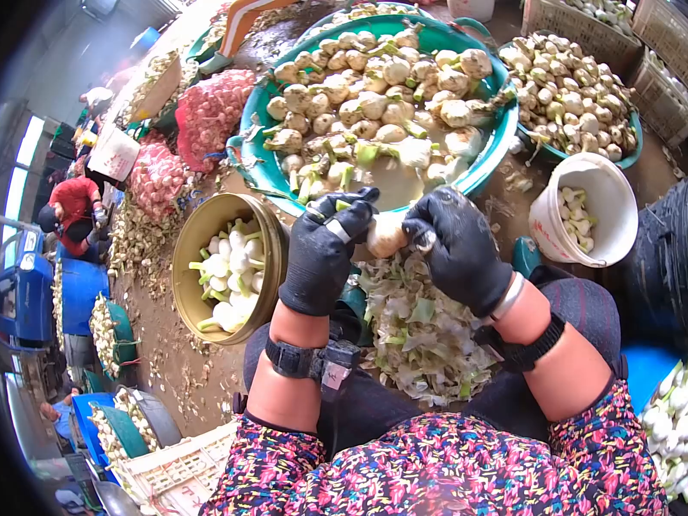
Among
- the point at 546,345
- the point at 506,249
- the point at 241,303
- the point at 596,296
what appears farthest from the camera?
the point at 506,249

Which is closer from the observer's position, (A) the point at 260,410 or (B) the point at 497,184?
(A) the point at 260,410

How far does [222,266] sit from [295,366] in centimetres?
36.8

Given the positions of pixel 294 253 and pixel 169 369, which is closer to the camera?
pixel 294 253

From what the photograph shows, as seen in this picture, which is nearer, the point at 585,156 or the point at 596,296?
the point at 596,296

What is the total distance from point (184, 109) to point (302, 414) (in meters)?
1.210

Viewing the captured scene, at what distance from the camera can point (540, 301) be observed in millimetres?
186

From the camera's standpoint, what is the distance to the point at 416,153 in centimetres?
39.9

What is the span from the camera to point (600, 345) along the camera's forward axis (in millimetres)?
177

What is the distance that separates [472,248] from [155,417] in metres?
1.366

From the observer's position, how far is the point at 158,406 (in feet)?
2.934

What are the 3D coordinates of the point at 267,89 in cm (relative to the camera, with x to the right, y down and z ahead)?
(-19.2, -39.3, 51.8)

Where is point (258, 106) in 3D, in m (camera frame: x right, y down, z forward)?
(-0.203, -0.339, 0.510)

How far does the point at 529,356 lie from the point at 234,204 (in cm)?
62.1

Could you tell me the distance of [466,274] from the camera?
19.6 cm

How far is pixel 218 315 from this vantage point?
0.544m

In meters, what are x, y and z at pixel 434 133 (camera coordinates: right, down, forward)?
(0.156, -0.223, 0.414)

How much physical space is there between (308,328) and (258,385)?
0.094m

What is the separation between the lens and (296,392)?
0.256 meters

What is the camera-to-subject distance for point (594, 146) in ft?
1.363

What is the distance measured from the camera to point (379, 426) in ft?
1.089

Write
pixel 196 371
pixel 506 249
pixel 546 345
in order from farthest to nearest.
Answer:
pixel 196 371 > pixel 506 249 > pixel 546 345

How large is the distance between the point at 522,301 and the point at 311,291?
19.6cm
